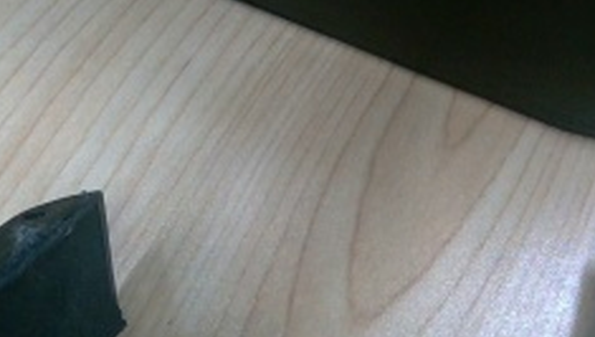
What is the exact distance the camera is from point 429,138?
109 millimetres

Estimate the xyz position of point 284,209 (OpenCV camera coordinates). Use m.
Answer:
(-0.002, 0.008, 0.103)

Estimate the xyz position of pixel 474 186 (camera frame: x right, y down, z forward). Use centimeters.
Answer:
(3.4, 0.3, 10.4)

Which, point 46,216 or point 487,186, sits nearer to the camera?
point 46,216

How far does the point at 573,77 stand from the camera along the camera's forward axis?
9.4 cm

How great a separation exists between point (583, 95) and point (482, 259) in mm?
35

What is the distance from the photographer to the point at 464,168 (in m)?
0.105

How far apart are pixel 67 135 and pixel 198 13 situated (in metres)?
0.039

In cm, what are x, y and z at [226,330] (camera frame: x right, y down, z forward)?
(-1.2, 2.8, 9.3)

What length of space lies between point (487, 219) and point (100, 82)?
0.275ft

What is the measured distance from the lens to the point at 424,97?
11.4 centimetres

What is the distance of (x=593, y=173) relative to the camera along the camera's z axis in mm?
103

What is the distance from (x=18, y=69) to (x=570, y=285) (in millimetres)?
119

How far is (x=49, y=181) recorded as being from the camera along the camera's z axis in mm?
109

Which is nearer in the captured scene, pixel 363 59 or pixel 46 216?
pixel 46 216

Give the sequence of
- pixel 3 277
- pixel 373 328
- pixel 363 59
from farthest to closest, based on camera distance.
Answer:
pixel 363 59, pixel 373 328, pixel 3 277

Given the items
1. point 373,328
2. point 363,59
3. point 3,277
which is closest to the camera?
point 3,277

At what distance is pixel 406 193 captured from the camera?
10.4cm

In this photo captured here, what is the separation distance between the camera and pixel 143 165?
0.109m

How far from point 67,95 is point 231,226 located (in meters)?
0.047

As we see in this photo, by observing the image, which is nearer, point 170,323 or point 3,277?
point 3,277

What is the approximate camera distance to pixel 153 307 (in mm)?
96
